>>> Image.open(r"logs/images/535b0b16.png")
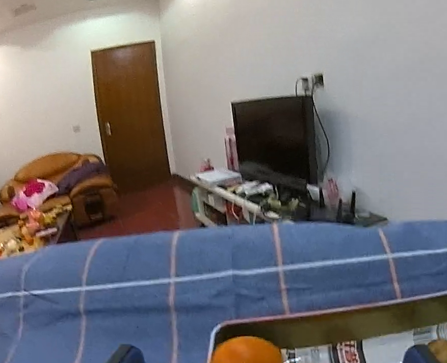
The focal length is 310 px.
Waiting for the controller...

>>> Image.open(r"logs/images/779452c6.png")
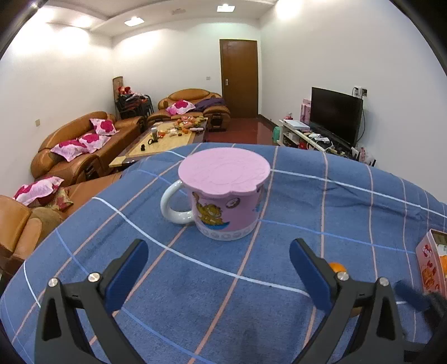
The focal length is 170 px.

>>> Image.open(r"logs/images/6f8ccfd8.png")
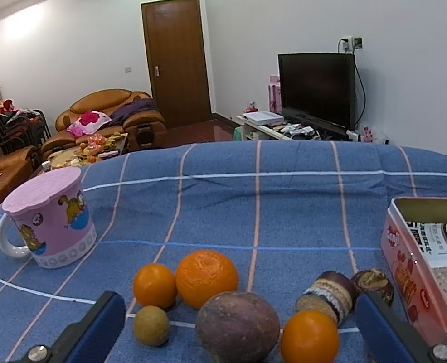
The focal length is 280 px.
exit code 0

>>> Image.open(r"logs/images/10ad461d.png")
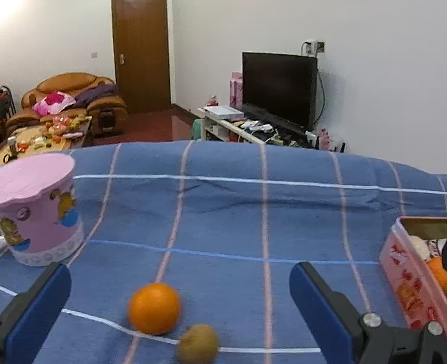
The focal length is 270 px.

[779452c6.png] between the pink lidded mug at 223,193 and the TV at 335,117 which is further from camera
Comparing how far the pink lidded mug at 223,193 and the TV at 335,117 are from the camera, the farther is the TV.
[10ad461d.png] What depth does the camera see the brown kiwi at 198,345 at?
The brown kiwi at 198,345 has a depth from the camera of 0.4 feet.
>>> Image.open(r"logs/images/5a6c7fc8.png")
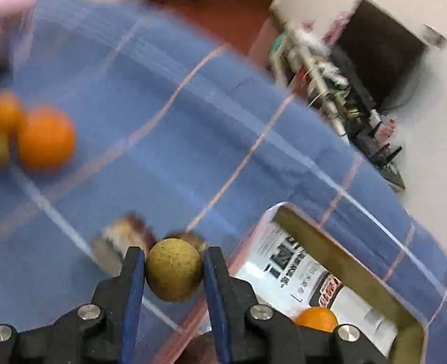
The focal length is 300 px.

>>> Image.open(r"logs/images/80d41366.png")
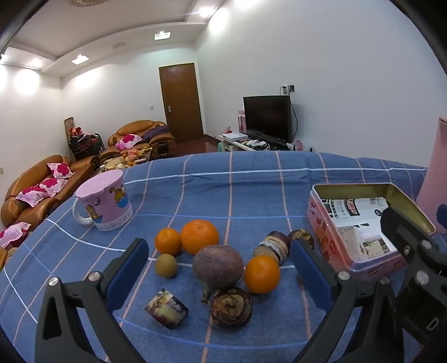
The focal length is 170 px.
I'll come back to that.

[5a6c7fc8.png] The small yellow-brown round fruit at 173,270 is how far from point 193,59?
Between point 193,59 and the small yellow-brown round fruit at 173,270, the distance is 0.8 feet.
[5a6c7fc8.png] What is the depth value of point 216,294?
The scene depth at point 216,294 is 0.3 feet.
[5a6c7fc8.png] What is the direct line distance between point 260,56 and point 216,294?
The segment joining point 260,56 and point 216,294 has a length of 9.0 feet.
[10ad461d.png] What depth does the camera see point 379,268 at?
Point 379,268 lies at roughly 0.7 feet from the camera.
